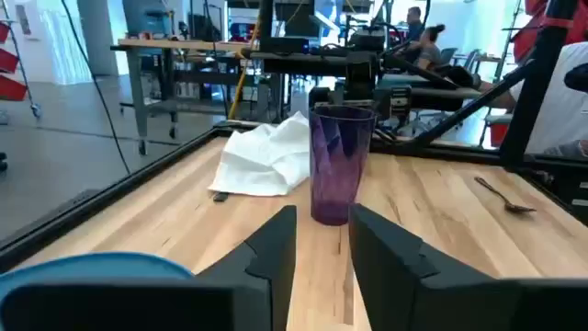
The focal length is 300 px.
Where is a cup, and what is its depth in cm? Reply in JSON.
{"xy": [342, 123], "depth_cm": 36.6}
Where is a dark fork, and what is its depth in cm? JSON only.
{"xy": [517, 210], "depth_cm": 50.3}
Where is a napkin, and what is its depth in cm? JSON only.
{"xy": [264, 165], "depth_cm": 55.6}
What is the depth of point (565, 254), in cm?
39.8
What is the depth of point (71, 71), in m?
4.821
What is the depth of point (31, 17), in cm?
431.0
